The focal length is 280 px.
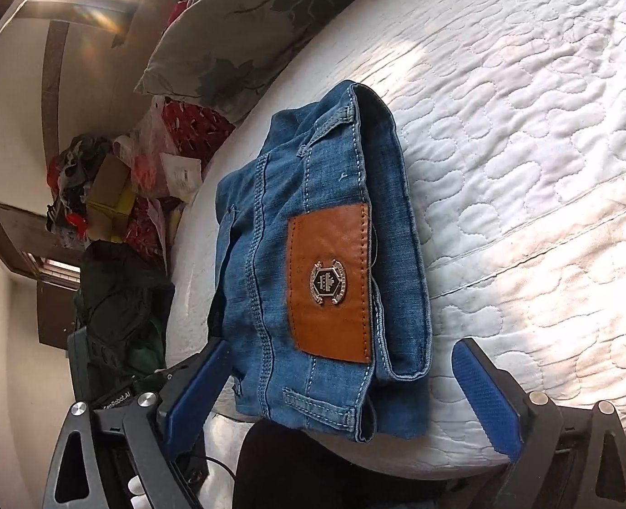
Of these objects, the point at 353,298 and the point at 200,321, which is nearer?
the point at 353,298

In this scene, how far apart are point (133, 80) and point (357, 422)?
3.734 ft

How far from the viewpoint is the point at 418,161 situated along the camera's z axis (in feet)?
0.516

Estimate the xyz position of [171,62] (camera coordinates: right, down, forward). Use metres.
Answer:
(-0.278, -0.359, 0.386)

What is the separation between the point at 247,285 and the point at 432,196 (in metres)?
0.134

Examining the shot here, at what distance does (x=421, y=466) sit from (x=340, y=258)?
138 mm

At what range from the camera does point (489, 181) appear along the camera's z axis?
0.120 m

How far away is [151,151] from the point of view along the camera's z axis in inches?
29.60

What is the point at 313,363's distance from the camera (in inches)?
5.92

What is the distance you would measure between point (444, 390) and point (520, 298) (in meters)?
0.061

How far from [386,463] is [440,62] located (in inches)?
11.37

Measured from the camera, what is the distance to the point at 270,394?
172 mm

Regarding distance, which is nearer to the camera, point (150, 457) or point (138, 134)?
point (150, 457)

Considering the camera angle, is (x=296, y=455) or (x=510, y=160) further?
(x=296, y=455)

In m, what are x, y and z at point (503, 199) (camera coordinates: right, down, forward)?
(0.094, -0.028, 0.113)

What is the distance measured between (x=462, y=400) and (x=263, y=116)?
454mm

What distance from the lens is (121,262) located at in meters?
0.781

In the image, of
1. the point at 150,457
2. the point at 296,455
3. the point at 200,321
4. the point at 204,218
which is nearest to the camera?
the point at 150,457

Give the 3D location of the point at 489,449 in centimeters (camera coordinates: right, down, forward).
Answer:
(8.4, 9.8, 9.2)

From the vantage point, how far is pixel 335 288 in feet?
0.451

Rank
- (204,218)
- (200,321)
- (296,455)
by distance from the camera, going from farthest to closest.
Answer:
(204,218)
(200,321)
(296,455)

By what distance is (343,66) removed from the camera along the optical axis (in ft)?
0.816

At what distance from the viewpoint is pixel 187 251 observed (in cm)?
61.2
